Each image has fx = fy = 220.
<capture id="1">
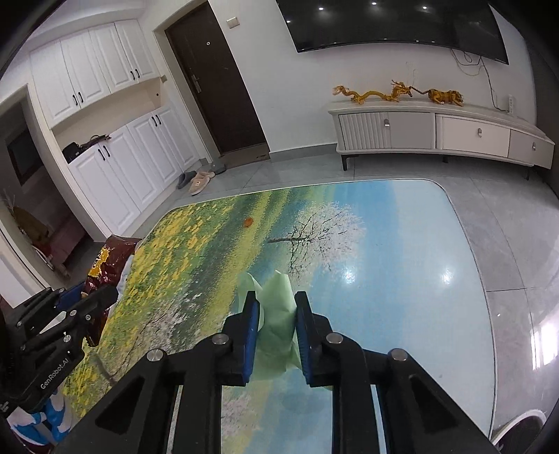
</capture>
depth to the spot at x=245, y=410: 14.1 cm.
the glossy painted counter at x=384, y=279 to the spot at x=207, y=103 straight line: 270.5 cm.
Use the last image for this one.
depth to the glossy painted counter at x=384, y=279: 19.0 cm.
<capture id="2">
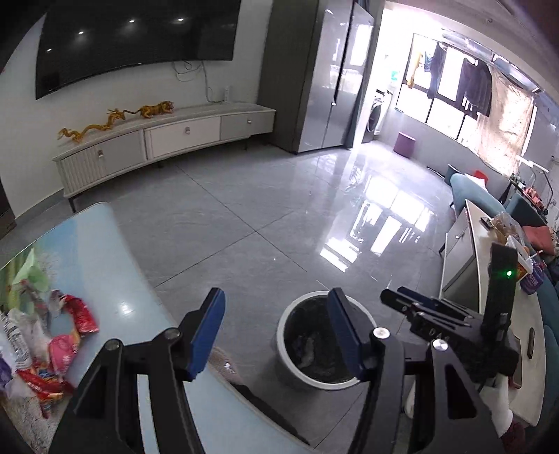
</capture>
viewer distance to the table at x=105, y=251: 27.1 cm.
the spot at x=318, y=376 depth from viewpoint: 52.8 cm.
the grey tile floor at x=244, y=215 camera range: 114.0 cm.
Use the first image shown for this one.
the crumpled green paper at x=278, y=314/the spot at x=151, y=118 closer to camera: The crumpled green paper at x=278, y=314.
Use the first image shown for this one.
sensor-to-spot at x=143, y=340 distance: 22.6 cm.
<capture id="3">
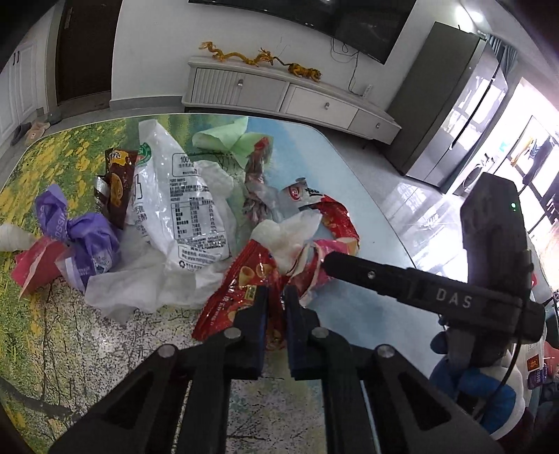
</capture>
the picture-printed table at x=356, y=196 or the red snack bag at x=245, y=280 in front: The red snack bag.
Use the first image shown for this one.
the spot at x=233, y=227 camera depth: 34.0 cm.
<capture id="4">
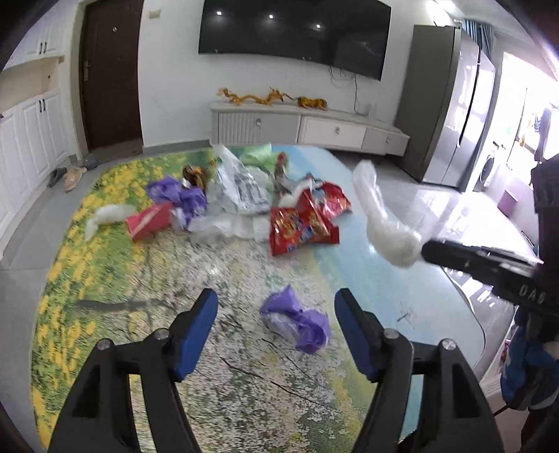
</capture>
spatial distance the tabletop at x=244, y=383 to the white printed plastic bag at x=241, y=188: 24.9 cm.
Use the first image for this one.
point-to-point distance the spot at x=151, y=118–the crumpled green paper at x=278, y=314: 248.4 cm.
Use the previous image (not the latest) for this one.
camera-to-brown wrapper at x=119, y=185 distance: 14.9 cm.
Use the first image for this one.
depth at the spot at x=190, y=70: 176.9 cm.
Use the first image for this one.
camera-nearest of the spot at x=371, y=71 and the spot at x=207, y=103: The spot at x=371, y=71.
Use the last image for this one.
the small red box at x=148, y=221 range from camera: 23.9 cm.
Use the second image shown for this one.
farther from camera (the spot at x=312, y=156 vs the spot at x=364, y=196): The spot at x=312, y=156.
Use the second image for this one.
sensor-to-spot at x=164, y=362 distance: 6.2 cm.
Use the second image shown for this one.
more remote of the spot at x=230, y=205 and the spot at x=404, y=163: The spot at x=404, y=163.
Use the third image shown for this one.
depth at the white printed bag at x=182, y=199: 15.2 cm.
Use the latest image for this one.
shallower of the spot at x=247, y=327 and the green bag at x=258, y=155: The spot at x=247, y=327.
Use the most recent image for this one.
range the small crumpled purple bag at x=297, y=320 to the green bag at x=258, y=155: 31.1 cm.
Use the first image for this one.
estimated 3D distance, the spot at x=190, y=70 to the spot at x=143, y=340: 278.6 cm.
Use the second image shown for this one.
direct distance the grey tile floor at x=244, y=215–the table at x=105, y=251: 88.5 cm.
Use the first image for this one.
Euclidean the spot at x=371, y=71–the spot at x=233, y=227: 139.8 cm.
